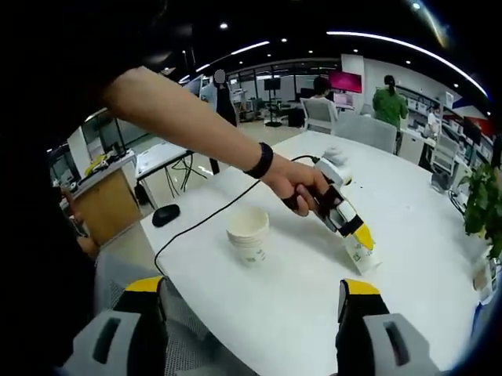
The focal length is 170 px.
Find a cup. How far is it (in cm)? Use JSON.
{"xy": [248, 225], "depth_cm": 27.4}
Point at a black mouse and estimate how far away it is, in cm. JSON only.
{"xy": [165, 215], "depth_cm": 44.8}
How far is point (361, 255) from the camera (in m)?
0.249
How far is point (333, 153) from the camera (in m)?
0.269
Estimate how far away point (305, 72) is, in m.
3.576
